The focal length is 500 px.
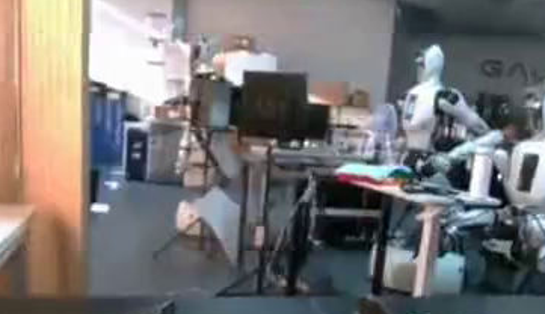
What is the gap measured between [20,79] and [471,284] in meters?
2.874

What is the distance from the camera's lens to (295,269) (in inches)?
102.68

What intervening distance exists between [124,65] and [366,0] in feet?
10.159

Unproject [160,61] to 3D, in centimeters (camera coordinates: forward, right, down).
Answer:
(618.5, -139.0, -117.6)

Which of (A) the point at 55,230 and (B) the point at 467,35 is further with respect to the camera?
(B) the point at 467,35

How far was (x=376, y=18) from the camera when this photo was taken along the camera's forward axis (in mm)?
6449

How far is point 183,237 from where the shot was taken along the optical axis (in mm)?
3863

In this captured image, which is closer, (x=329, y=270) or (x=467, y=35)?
(x=329, y=270)

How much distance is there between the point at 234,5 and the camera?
615.4cm

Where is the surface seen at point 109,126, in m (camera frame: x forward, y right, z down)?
(6.144, -2.038, -0.380)

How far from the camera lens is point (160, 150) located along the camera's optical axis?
5.893 meters

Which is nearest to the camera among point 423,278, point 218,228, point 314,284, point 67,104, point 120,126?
point 67,104

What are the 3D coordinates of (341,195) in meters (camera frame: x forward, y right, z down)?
(4.326, 0.591, 0.338)

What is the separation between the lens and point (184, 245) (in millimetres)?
3654

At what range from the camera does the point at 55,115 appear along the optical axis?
1125 mm

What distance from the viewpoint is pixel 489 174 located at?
1.901m

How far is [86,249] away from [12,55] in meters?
0.617

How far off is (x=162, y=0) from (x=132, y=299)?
5.997m

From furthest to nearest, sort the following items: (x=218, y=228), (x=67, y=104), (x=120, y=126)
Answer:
(x=120, y=126)
(x=218, y=228)
(x=67, y=104)

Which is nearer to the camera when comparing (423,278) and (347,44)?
(423,278)

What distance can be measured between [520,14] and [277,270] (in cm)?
528.2

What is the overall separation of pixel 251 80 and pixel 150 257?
4.952ft

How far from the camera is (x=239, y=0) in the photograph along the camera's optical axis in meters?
6.156
